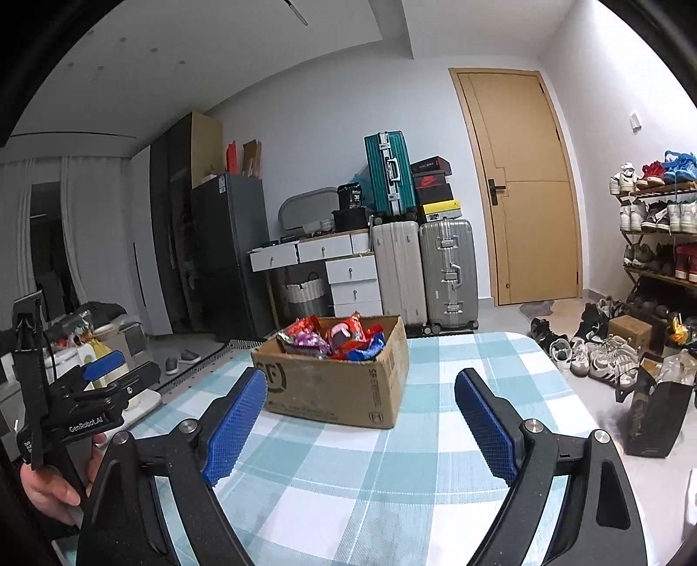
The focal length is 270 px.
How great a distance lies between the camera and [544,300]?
86.19 inches

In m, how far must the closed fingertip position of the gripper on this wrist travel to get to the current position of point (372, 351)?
0.247

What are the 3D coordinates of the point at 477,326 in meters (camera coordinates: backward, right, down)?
(-1.983, 0.941, 0.217)

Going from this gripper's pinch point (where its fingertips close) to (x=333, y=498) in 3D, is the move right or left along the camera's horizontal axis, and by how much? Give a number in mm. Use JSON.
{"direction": "left", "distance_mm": 31}

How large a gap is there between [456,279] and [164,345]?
3091 mm

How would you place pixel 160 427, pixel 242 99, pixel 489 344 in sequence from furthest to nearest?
pixel 242 99 > pixel 489 344 > pixel 160 427

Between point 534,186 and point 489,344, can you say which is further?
point 534,186

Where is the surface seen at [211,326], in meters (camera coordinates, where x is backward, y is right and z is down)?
(-2.479, -1.557, 0.289)

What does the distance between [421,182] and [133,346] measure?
257.8 cm

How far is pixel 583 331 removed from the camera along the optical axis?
1.263m

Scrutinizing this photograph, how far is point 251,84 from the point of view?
218.9cm

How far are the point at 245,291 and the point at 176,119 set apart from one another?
261.7 centimetres

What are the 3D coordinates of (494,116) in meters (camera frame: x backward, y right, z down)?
(-1.794, 1.239, -1.679)

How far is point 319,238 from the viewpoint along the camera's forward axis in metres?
2.084

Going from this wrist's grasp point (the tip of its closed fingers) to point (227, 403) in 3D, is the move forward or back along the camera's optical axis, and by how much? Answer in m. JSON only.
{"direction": "back", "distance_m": 0.050}

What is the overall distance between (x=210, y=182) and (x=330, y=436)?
97.18 inches

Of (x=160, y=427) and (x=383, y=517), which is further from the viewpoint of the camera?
(x=160, y=427)

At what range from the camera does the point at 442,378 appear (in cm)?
46.5

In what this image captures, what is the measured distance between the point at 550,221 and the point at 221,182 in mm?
3005

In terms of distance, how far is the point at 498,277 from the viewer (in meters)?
2.257

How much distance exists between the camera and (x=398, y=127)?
2.037 meters

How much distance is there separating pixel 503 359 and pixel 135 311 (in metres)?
4.028

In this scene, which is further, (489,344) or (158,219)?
(158,219)

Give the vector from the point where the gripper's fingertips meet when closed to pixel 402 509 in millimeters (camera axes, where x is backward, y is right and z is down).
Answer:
(-80, 43, 180)

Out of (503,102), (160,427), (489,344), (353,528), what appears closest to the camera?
(353,528)

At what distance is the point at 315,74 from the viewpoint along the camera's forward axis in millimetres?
2025

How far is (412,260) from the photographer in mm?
2024
